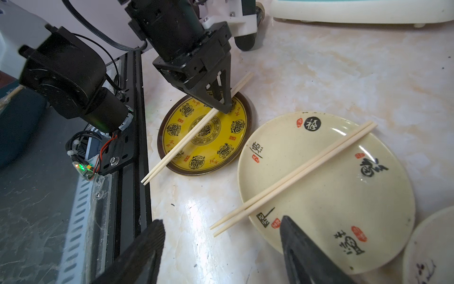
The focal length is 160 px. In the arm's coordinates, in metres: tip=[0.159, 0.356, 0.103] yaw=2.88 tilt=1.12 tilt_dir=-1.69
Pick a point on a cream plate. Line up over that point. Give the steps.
Cream plate: pixel (350, 203)
Going straight down, the gripper lands at: (245, 243)
Gap right in the picture ≈ 0.105 m
Gap up in the picture ≈ 0.029 m
Picture right, in the arm's axes = (cos(yaw), sin(yaw)) = (cos(2.88), sin(2.88)) = (-0.966, 0.259)
Picture up, in the arm's axes = (-sin(yaw), cos(yaw)) = (-0.259, -0.966)
Move = gap right × picture right + gap up × picture up = 0.105 × (-0.966, 0.259) + 0.029 × (-0.259, -0.966) = (-0.109, -0.001) m
Goal = tip + move = (0.159, 0.356) + (-0.109, -0.001) = (0.050, 0.355) m
Distance to move = √((-0.109)² + (-0.001)²) = 0.109 m
Lined up to begin with (within 0.02 m)? 0.109 ≥ 0.02, so no
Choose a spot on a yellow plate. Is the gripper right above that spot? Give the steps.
Yellow plate: pixel (216, 145)
Going straight down, the gripper lands at: (245, 243)
Gap right in the picture ≈ -0.032 m
Gap up in the picture ≈ 0.113 m
Picture right, in the arm's axes = (cos(yaw), sin(yaw)) = (cos(2.88), sin(2.88)) = (-0.966, 0.259)
Picture up, in the arm's axes = (-sin(yaw), cos(yaw)) = (-0.259, -0.966)
Move = gap right × picture right + gap up × picture up = -0.032 × (-0.966, 0.259) + 0.113 × (-0.259, -0.966) = (0.002, -0.117) m
Goal = tip + move = (0.159, 0.356) + (0.002, -0.117) = (0.161, 0.239) m
Distance to move = √(0.002² + (-0.117)²) = 0.117 m
Lined up (within 0.02 m)? 0.117 ≥ 0.02, so no
